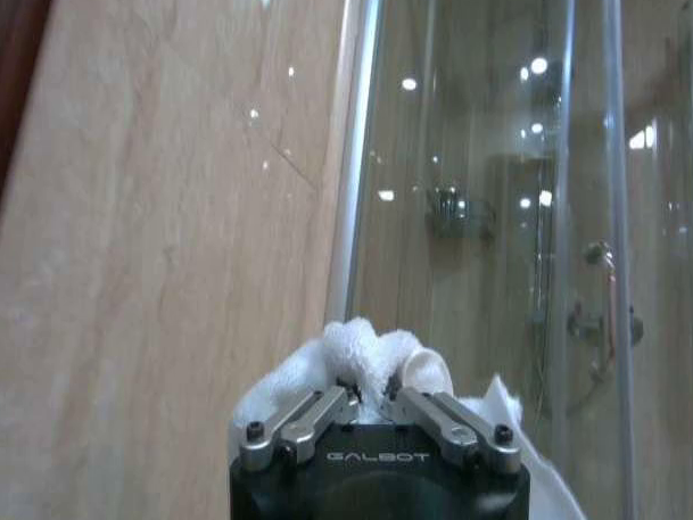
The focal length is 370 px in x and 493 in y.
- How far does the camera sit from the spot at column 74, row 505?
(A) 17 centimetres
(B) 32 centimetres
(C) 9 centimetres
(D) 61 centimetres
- B
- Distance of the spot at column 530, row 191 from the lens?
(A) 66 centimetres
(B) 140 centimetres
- A
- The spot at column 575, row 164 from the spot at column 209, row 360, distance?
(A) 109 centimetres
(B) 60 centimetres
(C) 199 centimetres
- B
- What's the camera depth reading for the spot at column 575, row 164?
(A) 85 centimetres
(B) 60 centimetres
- B
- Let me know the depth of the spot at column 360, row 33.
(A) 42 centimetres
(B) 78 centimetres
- B
